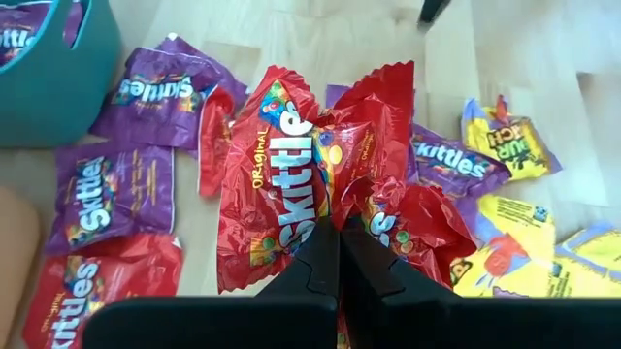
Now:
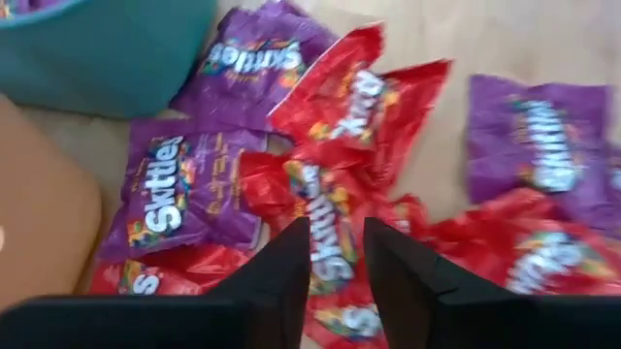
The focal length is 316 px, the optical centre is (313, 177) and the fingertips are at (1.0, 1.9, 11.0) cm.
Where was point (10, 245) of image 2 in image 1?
out of view
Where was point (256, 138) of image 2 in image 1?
[165, 151]
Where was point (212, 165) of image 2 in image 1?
[131, 175]
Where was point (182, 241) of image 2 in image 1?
[112, 234]
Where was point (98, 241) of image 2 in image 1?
[41, 245]
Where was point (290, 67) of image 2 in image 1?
[185, 96]
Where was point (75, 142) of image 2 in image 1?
[6, 172]
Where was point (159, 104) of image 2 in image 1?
[79, 132]
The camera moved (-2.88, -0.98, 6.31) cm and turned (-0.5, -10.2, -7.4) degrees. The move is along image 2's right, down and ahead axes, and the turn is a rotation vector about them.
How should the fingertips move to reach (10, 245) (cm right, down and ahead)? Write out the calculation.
In image 1: out of view, so can't triangulate
Depth: about 9.6 cm
Right of the camera = (x - centre x) * depth / focal length = (10 - 313) * 9.6 / 316 = -9.2 cm
Down from the camera = (y - centre y) * depth / focal length = (245 - 177) * 9.6 / 316 = 2.1 cm
From the fingertips = (right, down, depth) - fingertips = (-9.2, 2.1, 9.6) - (1.0, 1.9, 11.0) = (-10.2, 0.2, -1.4) cm
Would closing now pinch that exact spot? no
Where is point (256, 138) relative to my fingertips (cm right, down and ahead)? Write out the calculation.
In image 1: (165, 151)
Lens distortion: small
Corrected for the turn = (165, 151) rotated by (0.5, 10.2, 7.4) degrees = (233, 136)
Disparity in x = 233 - 256 = -23 px
Pixels from centre = 233 - 313 = -80 px
Depth = (focal length * move right - pixels from centre * move ahead) / disparity = (316 * (-2.88) - (-80) * 6.31) / (-23) = (-910.08 - (-504.8)) / (-23) = -405.28 / (-23) = 17.6 cm
Right of the camera = (x - centre x) * depth / focal length = (256 - 313) * 17.6 / 316 = -3.2 cm
Down from the camera = (y - centre y) * depth / focal length = (138 - 177) * 17.6 / 316 = -2.2 cm
From the fingertips = (right, down, depth) - fingertips = (-3.2, -2.2, 17.6) - (1.0, 1.9, 11.0) = (-4.2, -4.1, 6.6) cm
Would closing now pinch that exact spot? no
